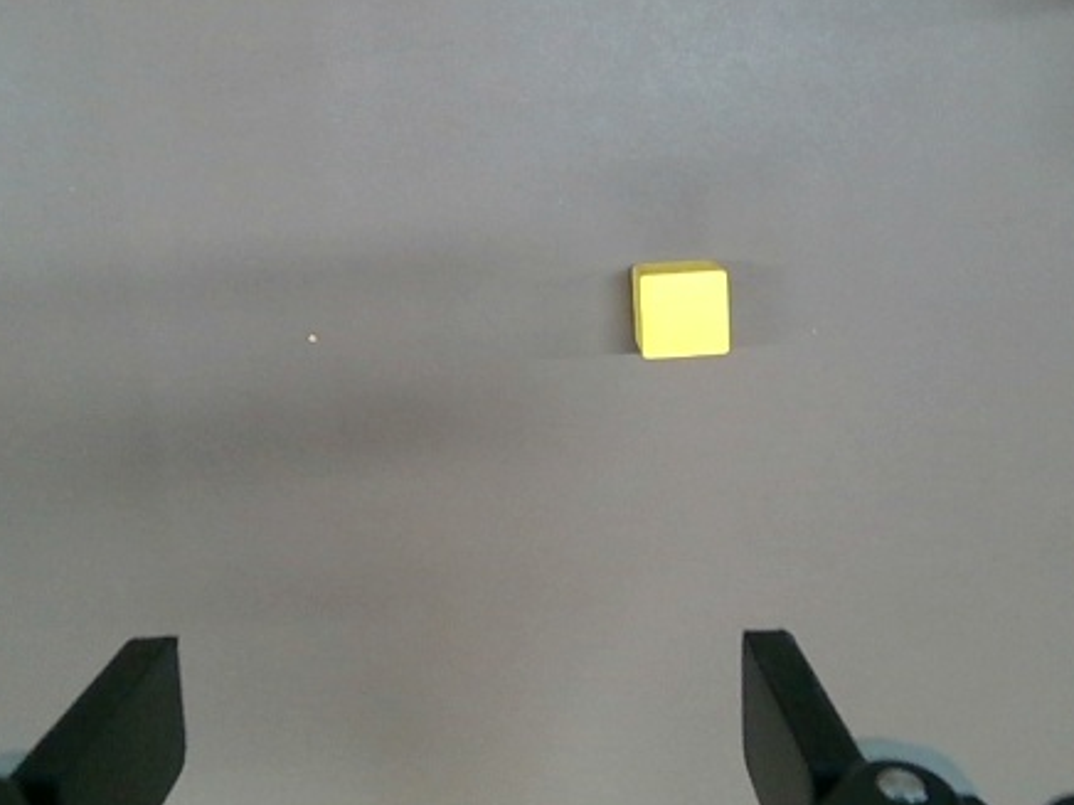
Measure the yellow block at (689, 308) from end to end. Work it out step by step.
Real size ≈ 5.3 cm
Endpoints: (633, 312), (727, 306)
Apparent size = √((727 - 633)² + (312 - 306)²) = 94 px
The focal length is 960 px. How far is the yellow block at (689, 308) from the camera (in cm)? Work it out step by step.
Depth = focal length × real size / apparent size = 960 × 5.3 / 94 = 54.1 cm
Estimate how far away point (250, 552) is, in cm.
62.4
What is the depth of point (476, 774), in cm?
65.1
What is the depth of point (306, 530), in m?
0.62
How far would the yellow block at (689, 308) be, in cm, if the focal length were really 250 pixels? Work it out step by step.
Depth = focal length × real size / apparent size = 250 × 5.3 / 94 = 14.1 cm
